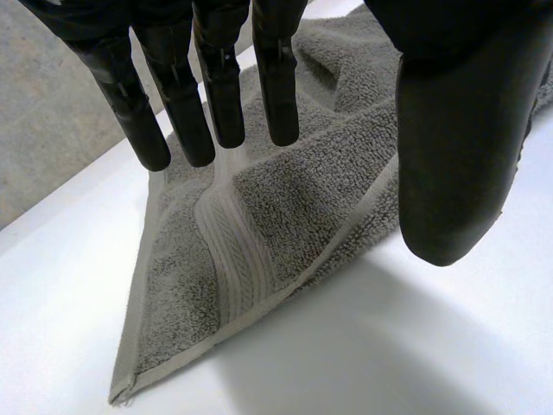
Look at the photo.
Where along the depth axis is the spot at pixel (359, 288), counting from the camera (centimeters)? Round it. 15 centimeters
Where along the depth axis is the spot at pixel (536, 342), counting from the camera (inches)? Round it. 4 inches
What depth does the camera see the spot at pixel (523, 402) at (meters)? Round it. 0.11 meters
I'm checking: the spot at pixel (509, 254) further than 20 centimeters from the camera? no
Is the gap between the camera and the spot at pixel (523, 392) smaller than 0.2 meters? yes
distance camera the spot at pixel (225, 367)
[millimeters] 153 millimeters
